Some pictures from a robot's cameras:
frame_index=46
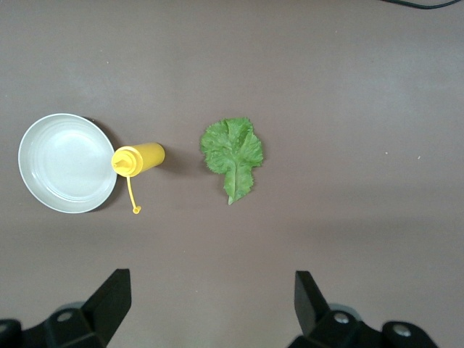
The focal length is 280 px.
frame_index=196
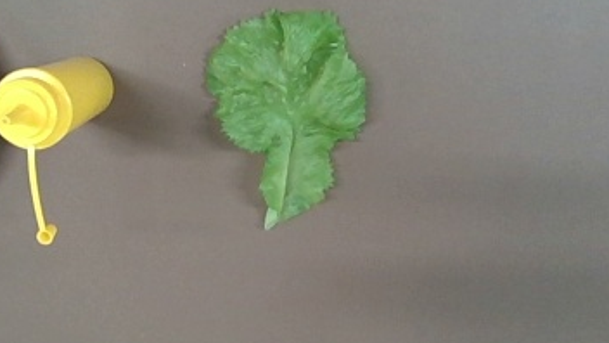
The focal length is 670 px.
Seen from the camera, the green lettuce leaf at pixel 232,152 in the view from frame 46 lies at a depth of 54.1 cm.
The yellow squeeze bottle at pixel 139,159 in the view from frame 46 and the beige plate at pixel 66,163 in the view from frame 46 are 24.1 cm apart.
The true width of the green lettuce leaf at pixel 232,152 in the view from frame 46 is 11.1 cm.
